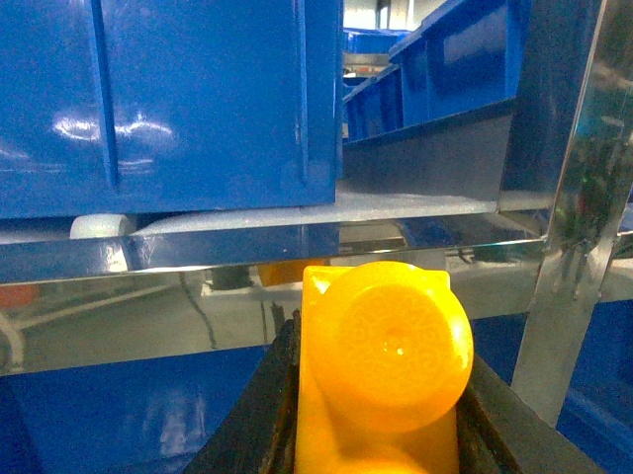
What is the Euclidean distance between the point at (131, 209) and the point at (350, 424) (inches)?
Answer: 8.0
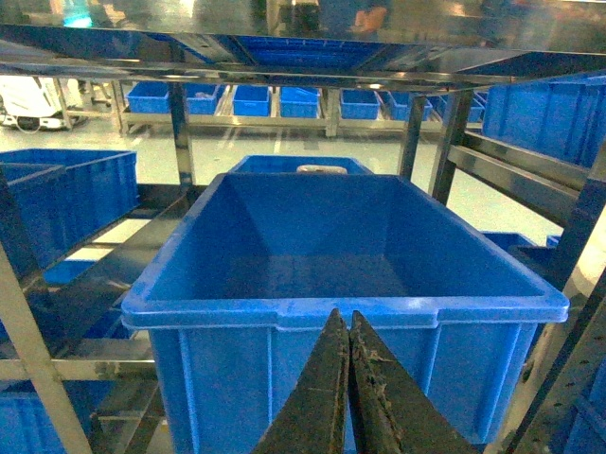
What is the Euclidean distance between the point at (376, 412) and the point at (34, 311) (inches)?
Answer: 19.7
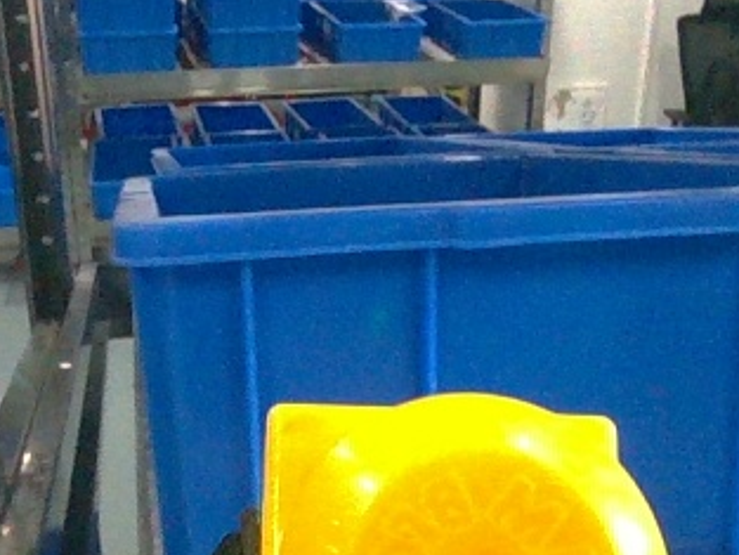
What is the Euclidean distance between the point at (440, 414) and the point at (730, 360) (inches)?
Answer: 13.4
